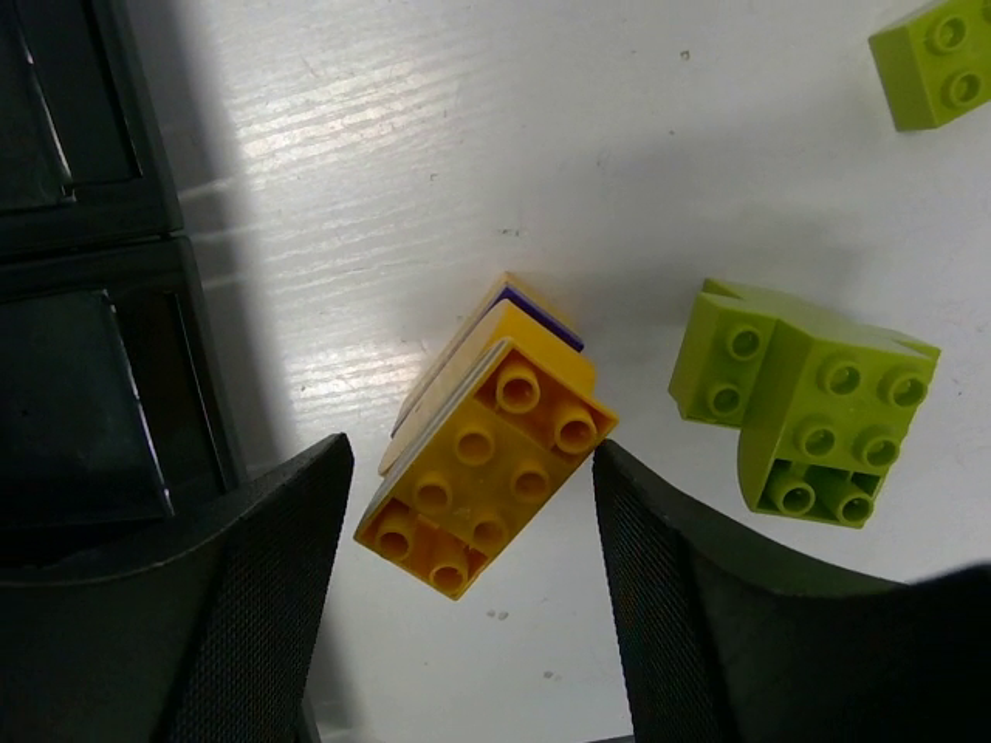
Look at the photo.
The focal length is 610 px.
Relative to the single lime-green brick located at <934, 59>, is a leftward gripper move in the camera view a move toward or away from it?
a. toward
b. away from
b. away from
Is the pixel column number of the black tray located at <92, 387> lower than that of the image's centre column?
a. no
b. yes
b. yes
